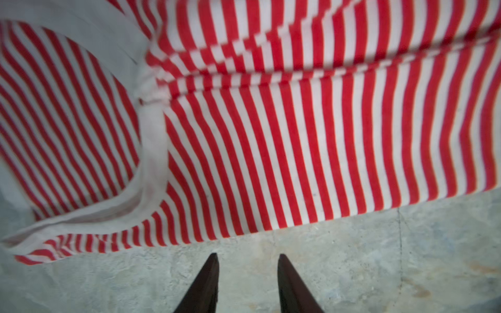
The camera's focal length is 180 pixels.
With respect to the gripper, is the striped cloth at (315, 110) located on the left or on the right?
Right
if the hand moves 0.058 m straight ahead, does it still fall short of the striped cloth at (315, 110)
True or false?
False
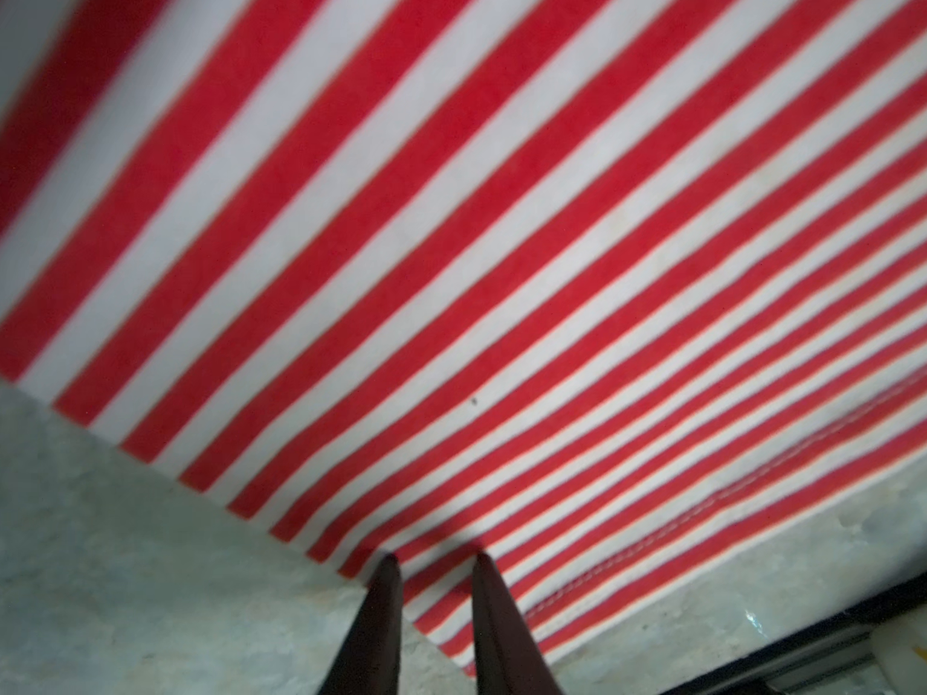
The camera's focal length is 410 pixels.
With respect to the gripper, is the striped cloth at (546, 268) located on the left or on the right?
Right
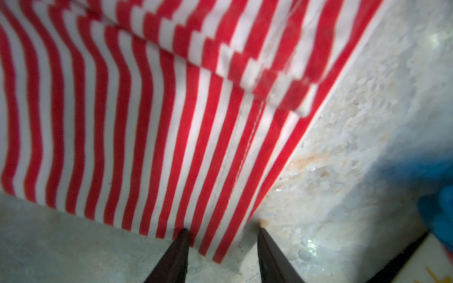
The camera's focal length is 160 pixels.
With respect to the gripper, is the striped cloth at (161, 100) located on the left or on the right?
Left
